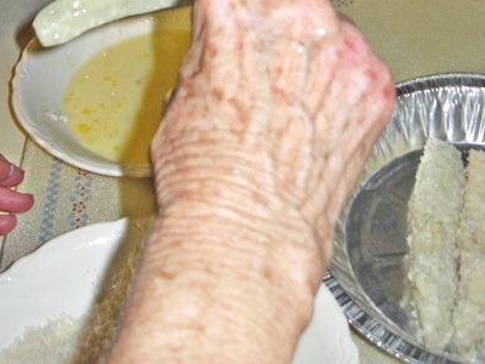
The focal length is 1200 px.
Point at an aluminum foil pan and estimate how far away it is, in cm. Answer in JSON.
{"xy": [388, 198], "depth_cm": 85.7}
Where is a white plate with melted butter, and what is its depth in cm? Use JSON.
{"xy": [102, 91], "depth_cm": 95.1}
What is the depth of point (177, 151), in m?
0.631
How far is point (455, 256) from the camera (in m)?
0.797
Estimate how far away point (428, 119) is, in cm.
90.0
